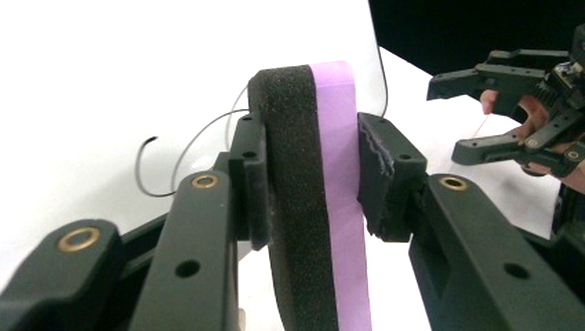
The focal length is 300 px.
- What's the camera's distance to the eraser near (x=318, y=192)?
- 4.2 inches
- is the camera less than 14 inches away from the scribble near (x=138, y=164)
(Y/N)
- Y
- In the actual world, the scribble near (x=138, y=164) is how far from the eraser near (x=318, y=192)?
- 3.9 inches
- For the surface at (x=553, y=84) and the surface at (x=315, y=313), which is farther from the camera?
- The surface at (x=553, y=84)
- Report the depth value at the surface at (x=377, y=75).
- 12.0 inches
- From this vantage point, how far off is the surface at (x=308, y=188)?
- 4.1 inches
